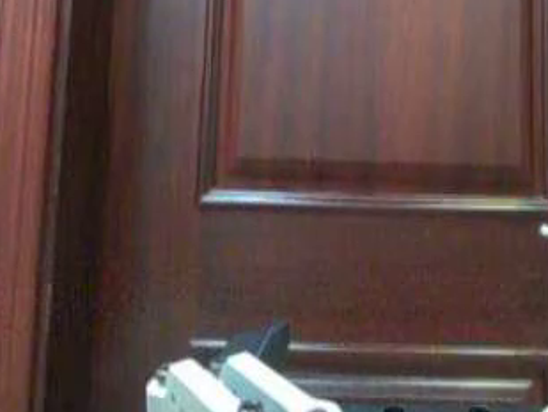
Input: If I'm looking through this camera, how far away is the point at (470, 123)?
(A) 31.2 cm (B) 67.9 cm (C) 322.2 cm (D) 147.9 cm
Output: B
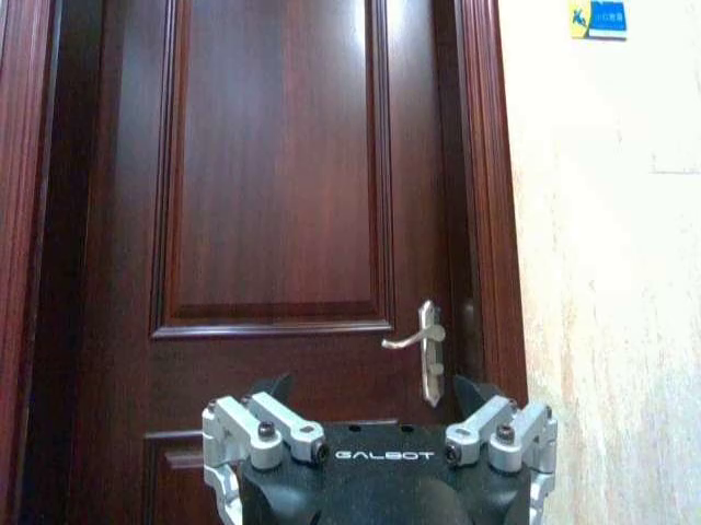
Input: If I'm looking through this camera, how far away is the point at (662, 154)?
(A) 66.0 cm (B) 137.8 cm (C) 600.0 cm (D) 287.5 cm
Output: A
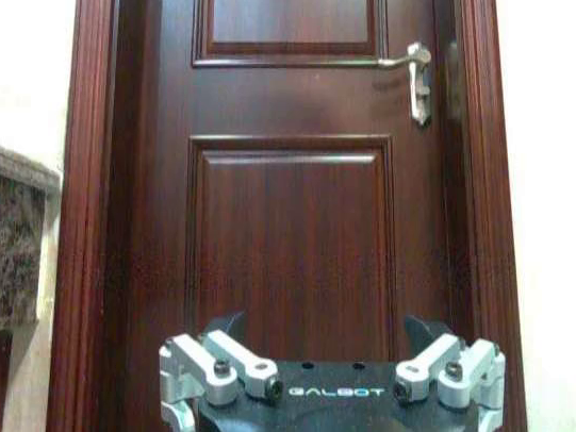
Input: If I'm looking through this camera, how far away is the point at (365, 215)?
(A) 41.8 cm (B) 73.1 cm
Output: B
